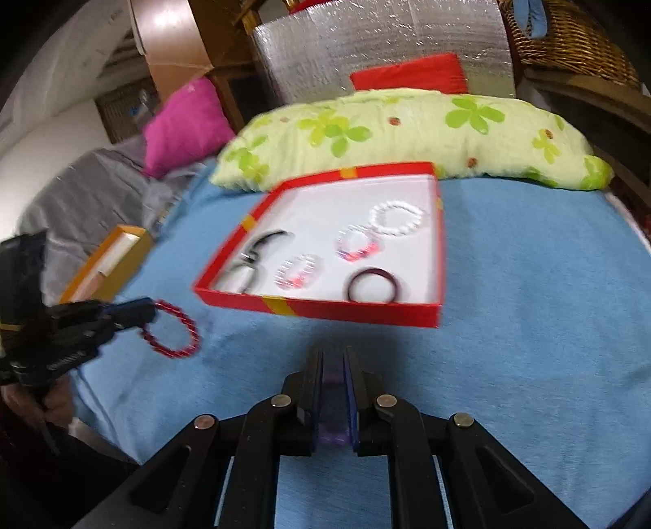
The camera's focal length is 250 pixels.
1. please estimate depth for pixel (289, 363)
Roughly 197 millimetres.
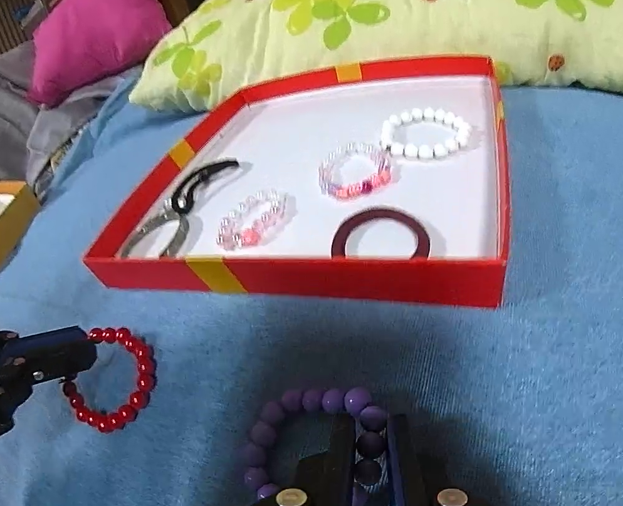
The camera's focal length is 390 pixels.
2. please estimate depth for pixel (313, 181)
Roughly 254 millimetres.
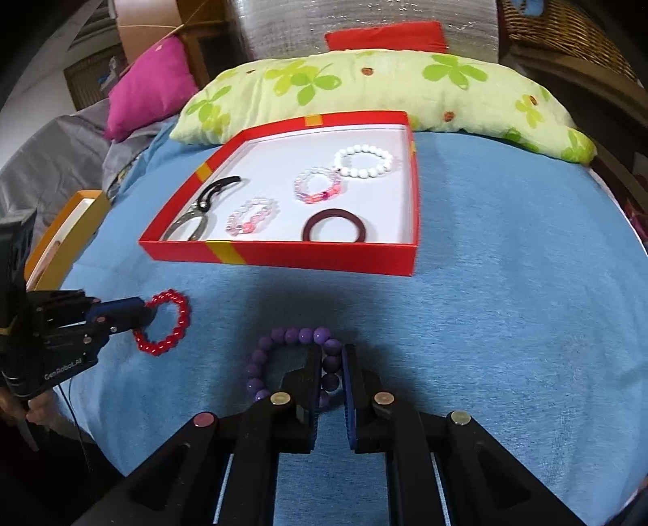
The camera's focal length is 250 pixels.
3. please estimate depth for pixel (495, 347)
Roughly 119 millimetres.
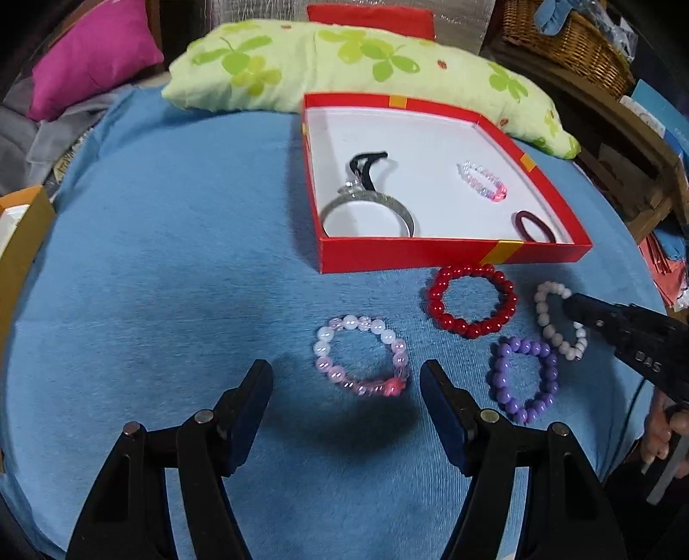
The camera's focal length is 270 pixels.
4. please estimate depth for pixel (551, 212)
Roughly 218 millimetres.
